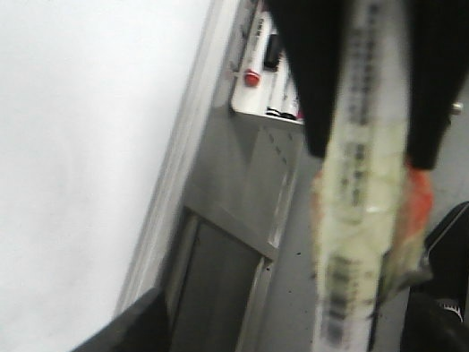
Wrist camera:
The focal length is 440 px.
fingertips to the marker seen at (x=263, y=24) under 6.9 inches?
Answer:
No.
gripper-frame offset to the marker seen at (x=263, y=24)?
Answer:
Left: 0.7 inches / up: 3.1 inches / forward: 15.5 inches.
